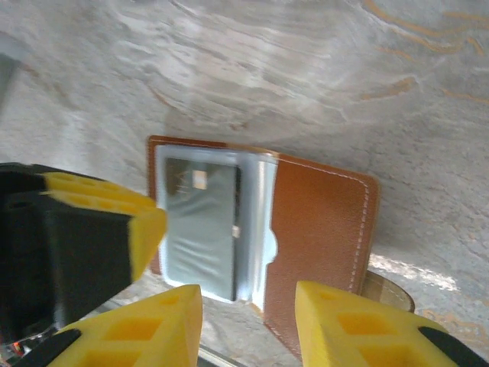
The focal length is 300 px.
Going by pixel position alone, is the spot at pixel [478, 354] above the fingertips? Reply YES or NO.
NO
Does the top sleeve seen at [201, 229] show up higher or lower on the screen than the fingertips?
higher
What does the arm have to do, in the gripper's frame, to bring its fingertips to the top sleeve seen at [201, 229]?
left: 2.8 centimetres, down: 3.4 centimetres and forward: 8.8 centimetres
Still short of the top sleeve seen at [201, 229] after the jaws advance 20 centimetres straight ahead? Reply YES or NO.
NO
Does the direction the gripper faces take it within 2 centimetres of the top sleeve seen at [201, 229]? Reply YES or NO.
NO
